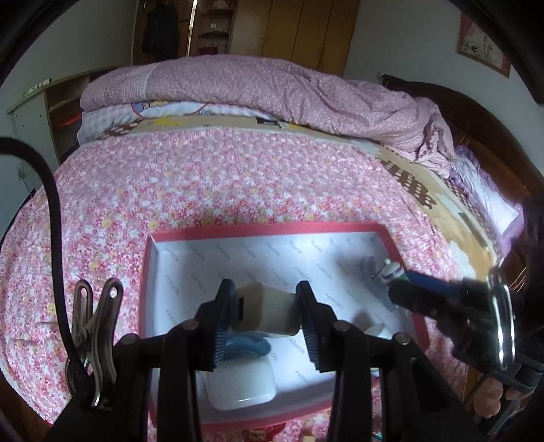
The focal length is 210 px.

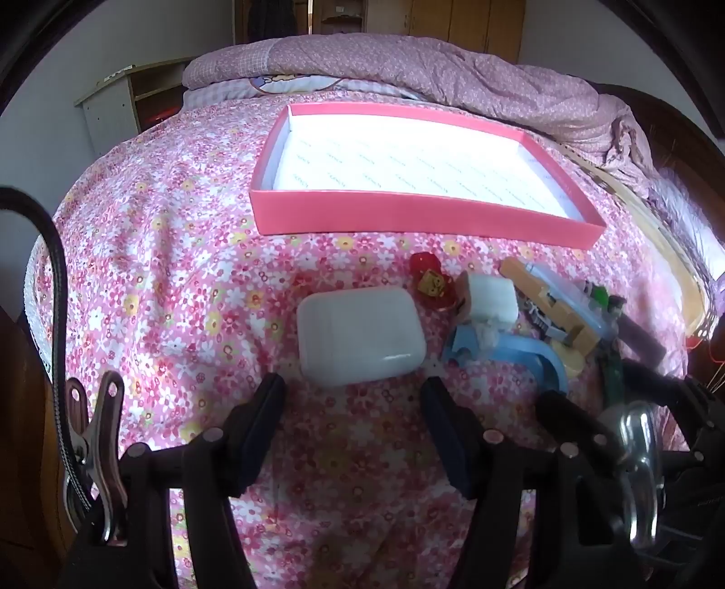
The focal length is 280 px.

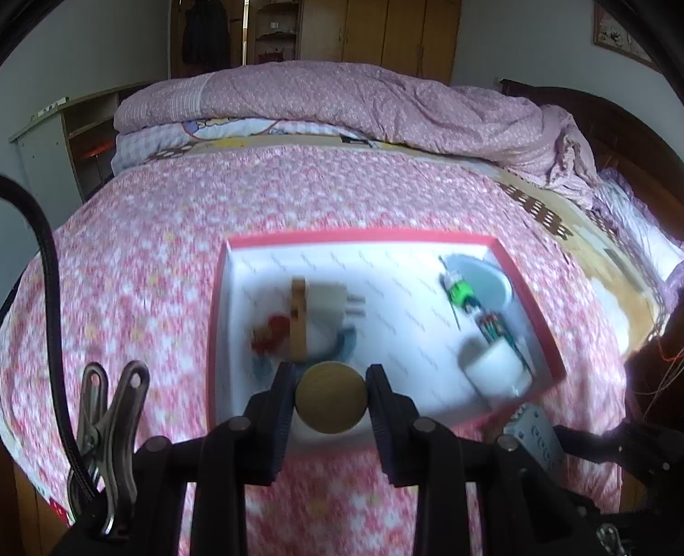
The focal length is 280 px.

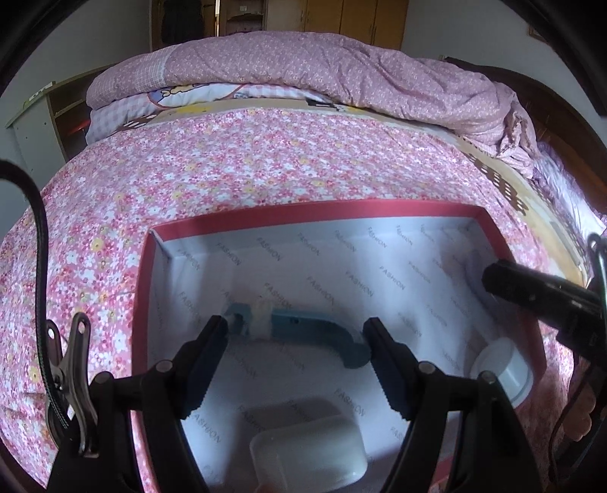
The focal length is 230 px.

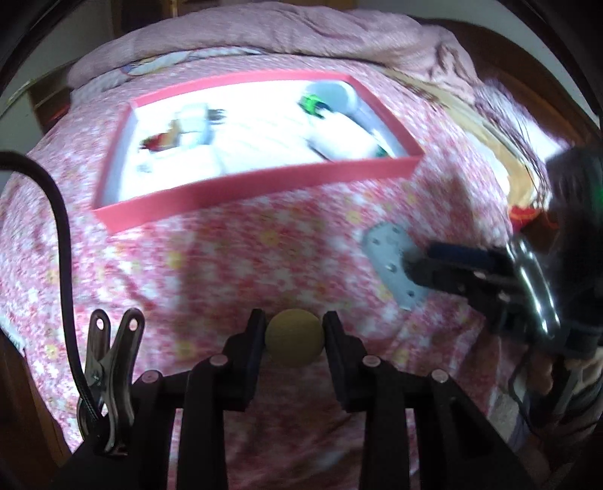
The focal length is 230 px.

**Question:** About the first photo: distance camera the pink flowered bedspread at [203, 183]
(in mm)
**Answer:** The pink flowered bedspread at [203, 183] sits about 298 mm away.

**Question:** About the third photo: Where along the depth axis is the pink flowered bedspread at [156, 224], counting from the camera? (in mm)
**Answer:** I'd say 268 mm.

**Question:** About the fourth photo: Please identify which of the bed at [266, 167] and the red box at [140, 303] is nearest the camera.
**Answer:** The red box is in front.

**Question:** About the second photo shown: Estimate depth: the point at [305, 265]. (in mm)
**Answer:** Somewhere near 153 mm.

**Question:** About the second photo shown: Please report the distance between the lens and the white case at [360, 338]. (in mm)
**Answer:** About 113 mm from the camera.

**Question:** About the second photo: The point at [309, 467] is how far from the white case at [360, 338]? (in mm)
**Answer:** Roughly 58 mm.

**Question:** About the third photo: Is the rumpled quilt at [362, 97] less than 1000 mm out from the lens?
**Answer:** Yes.

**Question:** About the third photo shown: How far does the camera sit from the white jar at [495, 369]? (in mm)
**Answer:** Its depth is about 173 mm.

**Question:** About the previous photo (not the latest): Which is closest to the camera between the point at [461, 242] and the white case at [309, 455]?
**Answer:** The white case at [309, 455] sits closer.

